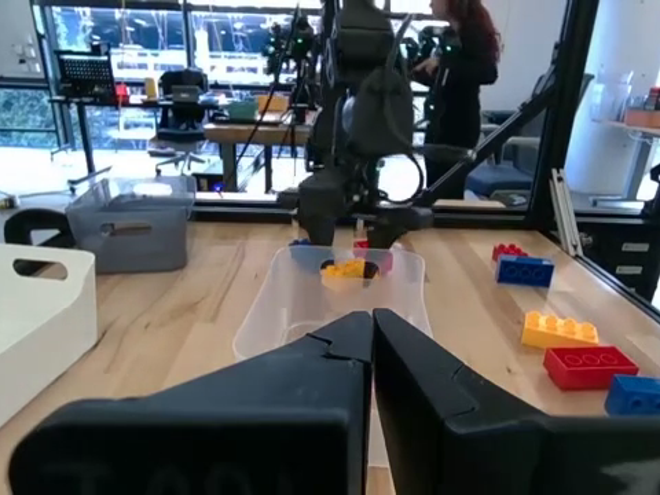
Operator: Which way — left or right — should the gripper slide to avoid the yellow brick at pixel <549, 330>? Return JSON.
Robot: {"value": "left"}
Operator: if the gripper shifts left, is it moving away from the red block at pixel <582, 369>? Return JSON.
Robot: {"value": true}
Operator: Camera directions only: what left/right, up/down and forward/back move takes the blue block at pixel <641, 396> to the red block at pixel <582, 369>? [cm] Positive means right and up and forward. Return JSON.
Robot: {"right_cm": -2.3, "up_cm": 1.1, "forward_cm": 3.9}
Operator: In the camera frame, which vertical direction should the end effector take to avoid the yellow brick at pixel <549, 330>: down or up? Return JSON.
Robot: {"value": "up"}
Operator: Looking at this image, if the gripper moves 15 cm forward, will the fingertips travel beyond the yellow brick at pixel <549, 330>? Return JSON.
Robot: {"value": false}
